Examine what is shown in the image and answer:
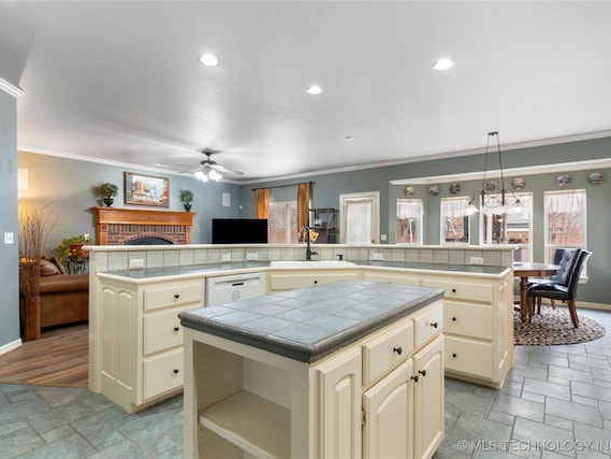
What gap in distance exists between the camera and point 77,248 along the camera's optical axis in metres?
5.33

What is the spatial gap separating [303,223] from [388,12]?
5355mm

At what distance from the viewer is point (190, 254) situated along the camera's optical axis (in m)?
2.96

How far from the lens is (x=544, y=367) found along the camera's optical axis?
2810mm

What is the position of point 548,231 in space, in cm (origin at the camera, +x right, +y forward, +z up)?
(425, 551, -4)

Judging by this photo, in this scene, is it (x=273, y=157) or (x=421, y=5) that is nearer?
(x=421, y=5)

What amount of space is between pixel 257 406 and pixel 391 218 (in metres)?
5.18

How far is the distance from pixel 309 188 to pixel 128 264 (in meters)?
4.84

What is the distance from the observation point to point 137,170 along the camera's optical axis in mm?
6433

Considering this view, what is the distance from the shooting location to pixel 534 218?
5.62 metres

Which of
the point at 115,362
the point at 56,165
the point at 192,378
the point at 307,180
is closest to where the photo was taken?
the point at 192,378

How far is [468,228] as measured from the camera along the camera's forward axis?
6382 millimetres

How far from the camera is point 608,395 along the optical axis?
2311 millimetres

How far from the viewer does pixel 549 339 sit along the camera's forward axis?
11.6ft

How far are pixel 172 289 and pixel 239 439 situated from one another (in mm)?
1394

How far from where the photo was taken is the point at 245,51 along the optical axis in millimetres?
2323

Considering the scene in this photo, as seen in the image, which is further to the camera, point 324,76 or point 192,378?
point 324,76

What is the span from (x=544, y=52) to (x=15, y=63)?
403 centimetres

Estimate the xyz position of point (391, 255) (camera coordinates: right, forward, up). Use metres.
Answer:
(0.91, 3.35, -0.27)

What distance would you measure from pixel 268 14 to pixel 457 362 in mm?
2814

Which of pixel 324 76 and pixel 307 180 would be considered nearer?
pixel 324 76

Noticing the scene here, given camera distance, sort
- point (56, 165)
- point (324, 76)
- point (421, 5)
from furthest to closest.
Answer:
point (56, 165)
point (324, 76)
point (421, 5)

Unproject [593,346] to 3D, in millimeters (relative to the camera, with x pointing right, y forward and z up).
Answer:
(3034, 3308, -1232)
